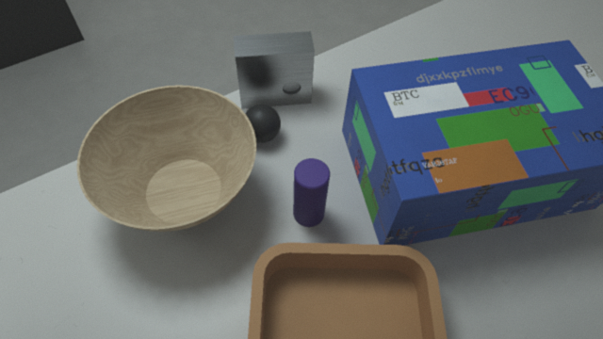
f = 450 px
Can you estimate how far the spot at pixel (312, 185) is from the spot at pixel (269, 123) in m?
About 0.111 metres
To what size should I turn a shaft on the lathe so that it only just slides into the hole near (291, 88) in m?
About 0.020 metres
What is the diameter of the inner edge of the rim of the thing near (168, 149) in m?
About 0.144 metres
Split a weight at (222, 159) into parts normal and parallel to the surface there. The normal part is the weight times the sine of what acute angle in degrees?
About 33 degrees
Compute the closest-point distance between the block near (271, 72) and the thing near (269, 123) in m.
About 0.020 metres
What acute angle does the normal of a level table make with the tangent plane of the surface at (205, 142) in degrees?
About 33 degrees
